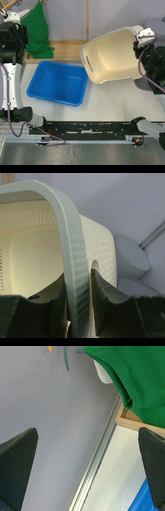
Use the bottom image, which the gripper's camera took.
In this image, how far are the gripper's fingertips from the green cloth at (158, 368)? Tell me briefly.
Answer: Measured from the fingertips, the green cloth at (158, 368) is 30.1 centimeters away.
